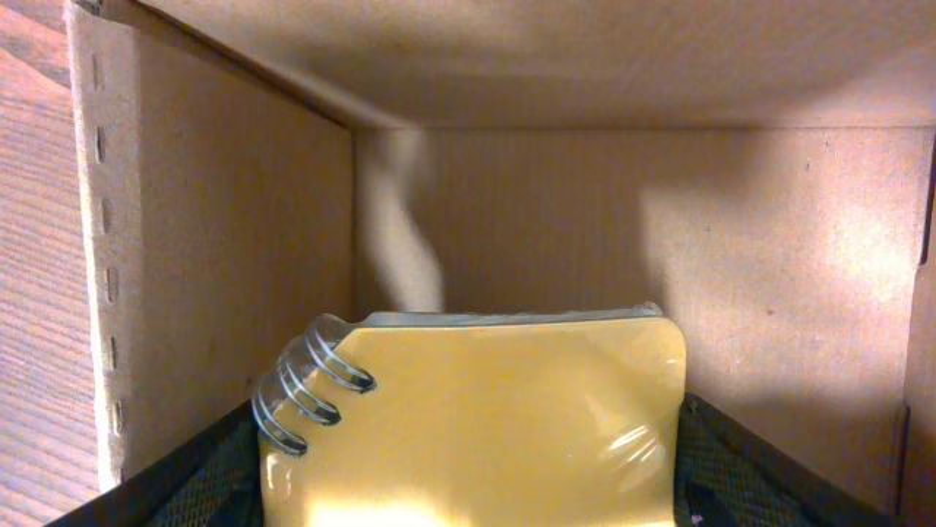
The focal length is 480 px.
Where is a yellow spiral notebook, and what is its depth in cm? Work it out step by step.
Position in the image: (465, 419)
Edges: (258, 418), (676, 416)
Span in the image = sqrt((676 - 258)^2 + (418 - 416)^2) = 418 px
Actual span ≈ 7.2 cm
Depth = focal length * actual span / span in the image = 480 * 7.2 / 418 = 8.3 cm
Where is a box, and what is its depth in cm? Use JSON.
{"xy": [356, 158], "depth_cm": 16.4}
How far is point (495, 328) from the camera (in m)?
0.082
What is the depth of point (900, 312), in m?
0.149
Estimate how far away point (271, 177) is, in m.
0.115
